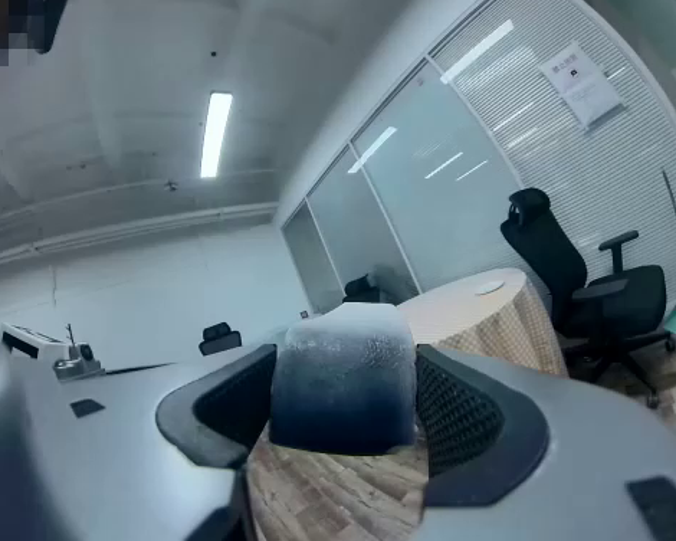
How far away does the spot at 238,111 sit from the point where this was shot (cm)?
about 217.8cm
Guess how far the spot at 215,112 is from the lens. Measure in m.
about 1.463m
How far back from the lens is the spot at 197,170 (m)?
about 2.780m
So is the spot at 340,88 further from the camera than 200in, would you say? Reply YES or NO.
NO
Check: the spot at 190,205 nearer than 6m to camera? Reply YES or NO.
YES
